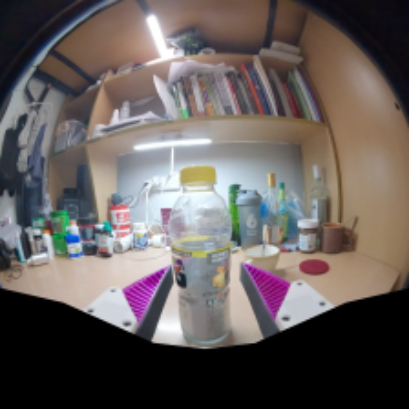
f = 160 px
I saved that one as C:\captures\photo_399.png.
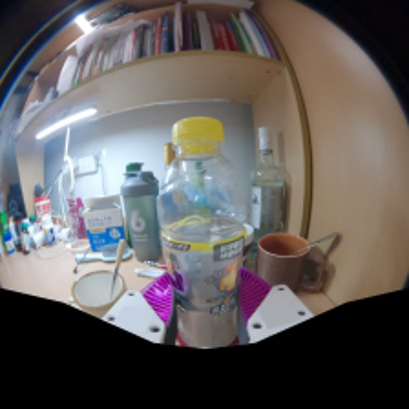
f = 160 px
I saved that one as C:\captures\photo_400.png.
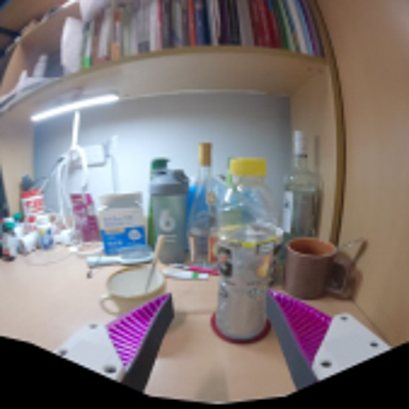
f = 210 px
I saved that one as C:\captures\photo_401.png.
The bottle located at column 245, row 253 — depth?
I'd estimate 208 millimeters.
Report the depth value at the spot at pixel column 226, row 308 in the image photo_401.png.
Maybe 244 millimeters.
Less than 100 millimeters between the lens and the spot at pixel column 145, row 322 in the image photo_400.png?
Yes
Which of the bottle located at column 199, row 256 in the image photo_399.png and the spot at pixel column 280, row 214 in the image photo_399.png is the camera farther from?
The spot at pixel column 280, row 214 in the image photo_399.png is farther.
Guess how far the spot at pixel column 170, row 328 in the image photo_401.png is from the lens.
I'd say 281 millimeters.
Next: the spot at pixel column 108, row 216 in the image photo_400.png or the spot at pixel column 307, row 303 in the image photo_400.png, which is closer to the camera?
The spot at pixel column 307, row 303 in the image photo_400.png, it seems.
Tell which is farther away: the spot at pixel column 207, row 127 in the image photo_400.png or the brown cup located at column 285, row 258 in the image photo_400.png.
The brown cup located at column 285, row 258 in the image photo_400.png is deeper.
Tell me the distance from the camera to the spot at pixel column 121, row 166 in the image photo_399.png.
Around 889 millimeters.
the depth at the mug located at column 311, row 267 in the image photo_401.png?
Its depth is about 309 millimeters.
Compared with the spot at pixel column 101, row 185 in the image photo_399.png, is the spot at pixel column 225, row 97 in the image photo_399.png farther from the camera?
No
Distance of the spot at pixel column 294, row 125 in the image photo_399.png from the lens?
Around 476 millimeters.
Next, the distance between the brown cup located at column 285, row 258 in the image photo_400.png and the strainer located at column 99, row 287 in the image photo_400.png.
The distance is about 297 millimeters.
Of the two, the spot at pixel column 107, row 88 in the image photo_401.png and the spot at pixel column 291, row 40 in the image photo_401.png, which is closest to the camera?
Looks like the spot at pixel column 291, row 40 in the image photo_401.png.
